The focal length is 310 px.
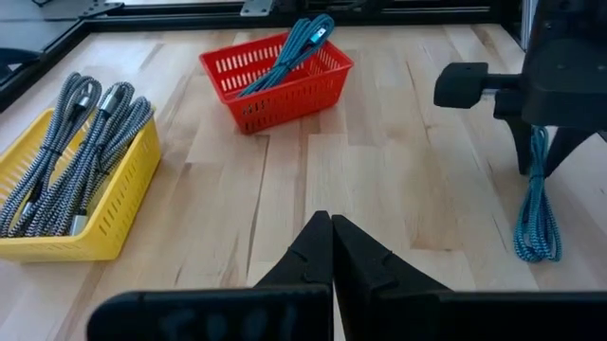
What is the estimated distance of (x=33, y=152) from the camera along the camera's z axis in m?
0.290

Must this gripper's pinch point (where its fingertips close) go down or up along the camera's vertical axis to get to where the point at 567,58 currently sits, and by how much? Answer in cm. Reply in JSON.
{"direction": "up", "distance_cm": 9.3}

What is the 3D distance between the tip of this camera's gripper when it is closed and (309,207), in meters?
0.173

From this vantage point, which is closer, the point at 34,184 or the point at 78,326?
the point at 78,326

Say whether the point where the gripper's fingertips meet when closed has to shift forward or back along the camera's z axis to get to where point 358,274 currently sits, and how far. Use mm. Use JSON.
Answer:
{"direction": "back", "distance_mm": 40}

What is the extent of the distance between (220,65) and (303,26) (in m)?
0.118

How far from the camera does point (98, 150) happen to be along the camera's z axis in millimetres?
277

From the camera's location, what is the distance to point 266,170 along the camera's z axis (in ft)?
1.056

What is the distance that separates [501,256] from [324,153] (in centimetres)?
18.8

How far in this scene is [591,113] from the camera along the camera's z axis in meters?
0.178

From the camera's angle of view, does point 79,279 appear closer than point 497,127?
Yes

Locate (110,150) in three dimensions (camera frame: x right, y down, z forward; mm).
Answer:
(-181, -22, 282)

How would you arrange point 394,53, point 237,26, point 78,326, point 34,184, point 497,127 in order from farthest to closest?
point 237,26
point 394,53
point 497,127
point 34,184
point 78,326

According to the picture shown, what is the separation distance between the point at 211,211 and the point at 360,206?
0.137 m

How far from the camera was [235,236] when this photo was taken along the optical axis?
26.1cm

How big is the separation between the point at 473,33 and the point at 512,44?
63 millimetres

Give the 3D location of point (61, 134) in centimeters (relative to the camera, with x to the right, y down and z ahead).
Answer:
(-22.8, -3.7, 28.2)

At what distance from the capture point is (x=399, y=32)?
53.2 centimetres

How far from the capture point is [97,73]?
0.479 metres

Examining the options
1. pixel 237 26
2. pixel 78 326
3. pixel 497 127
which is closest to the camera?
pixel 78 326

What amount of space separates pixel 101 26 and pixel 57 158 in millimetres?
428

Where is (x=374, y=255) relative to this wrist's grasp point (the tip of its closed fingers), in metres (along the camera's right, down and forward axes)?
(0.006, 0.000, -0.036)

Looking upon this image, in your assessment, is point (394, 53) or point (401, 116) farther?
point (394, 53)

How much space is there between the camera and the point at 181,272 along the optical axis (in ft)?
0.791

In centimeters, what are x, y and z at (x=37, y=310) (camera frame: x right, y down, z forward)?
(-20.0, 10.1, 22.6)

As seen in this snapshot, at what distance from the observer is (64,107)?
0.289 meters

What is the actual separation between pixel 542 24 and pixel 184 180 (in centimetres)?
33.2
